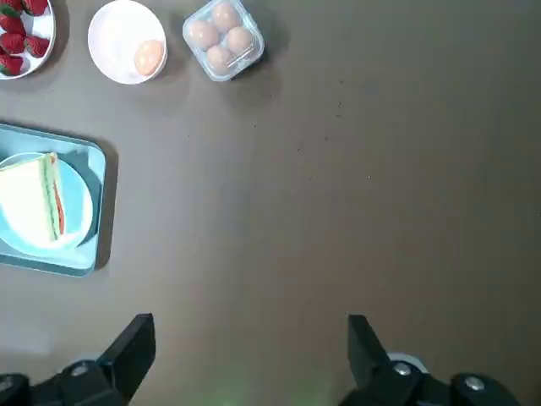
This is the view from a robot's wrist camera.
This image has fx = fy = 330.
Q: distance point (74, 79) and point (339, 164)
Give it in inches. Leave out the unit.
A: 18.6
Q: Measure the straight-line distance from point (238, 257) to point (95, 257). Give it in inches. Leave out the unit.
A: 10.3
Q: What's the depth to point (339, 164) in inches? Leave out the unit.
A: 22.6
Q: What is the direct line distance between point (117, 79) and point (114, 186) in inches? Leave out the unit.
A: 7.1
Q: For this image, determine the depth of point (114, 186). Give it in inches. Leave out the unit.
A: 22.8
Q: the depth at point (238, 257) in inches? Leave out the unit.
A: 23.9
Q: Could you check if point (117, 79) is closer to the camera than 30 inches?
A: yes
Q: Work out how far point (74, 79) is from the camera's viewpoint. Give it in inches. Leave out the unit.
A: 21.5
